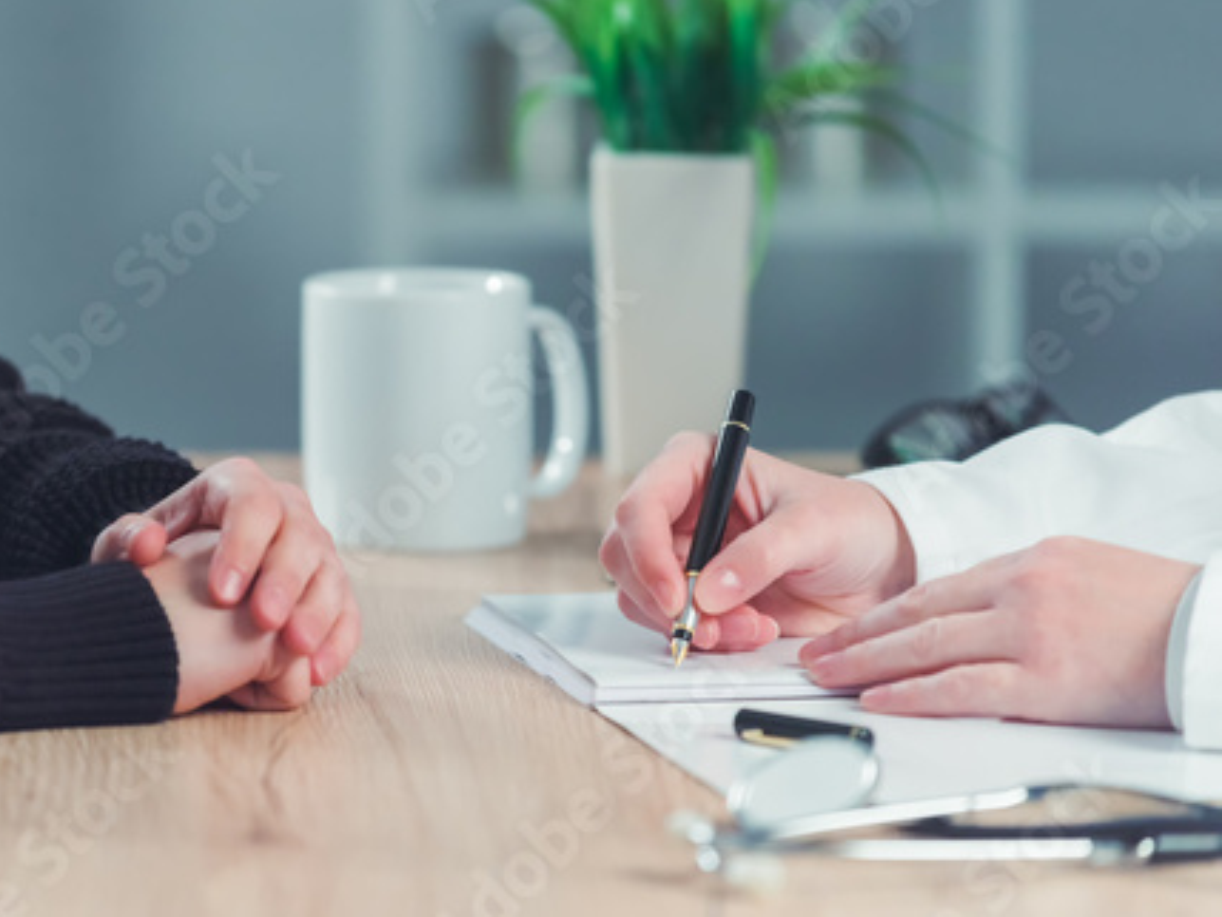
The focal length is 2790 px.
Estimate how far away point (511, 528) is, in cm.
113.4
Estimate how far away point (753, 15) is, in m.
1.284
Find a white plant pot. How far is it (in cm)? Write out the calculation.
Location: (667, 294)
Endpoints: (650, 459), (682, 155)
Size in the image = sqrt((682 - 650)^2 + (459 - 155)^2) = 306 px
Physical size ≈ 14.4 cm
Depth = focal length * physical size / size in the image = 2790 * 14.4 / 306 = 131.3 cm
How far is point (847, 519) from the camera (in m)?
0.886
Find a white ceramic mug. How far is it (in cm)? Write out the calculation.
Location: (431, 405)
Endpoints: (380, 271), (485, 545)
Size in the image = sqrt((485 - 380)^2 + (545 - 271)^2) = 293 px
Physical size ≈ 11.8 cm
Depth = focal length * physical size / size in the image = 2790 * 11.8 / 293 = 112.4 cm
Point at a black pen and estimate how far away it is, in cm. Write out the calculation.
Location: (713, 511)
Endpoints: (676, 667), (744, 388)
Size in the image = sqrt((744 - 676)^2 + (667 - 388)^2) = 287 px
Physical size ≈ 9.1 cm
Depth = focal length * physical size / size in the image = 2790 * 9.1 / 287 = 88.5 cm
